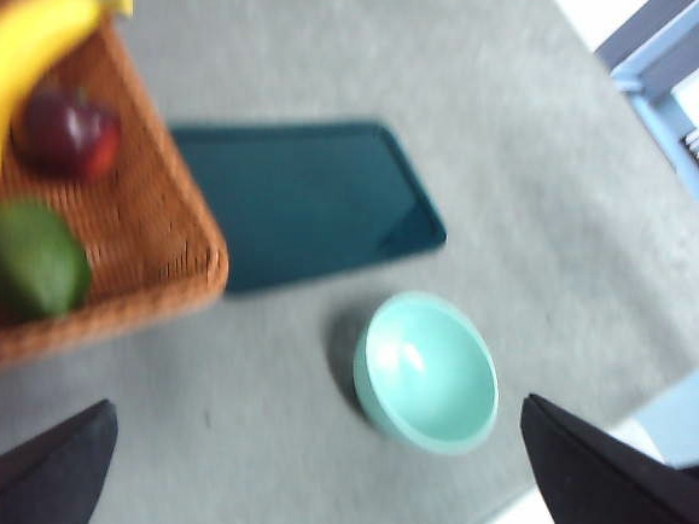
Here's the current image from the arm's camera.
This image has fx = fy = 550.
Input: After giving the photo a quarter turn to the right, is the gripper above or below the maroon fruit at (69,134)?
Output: below
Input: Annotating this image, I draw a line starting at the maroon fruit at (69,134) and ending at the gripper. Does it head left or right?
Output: right
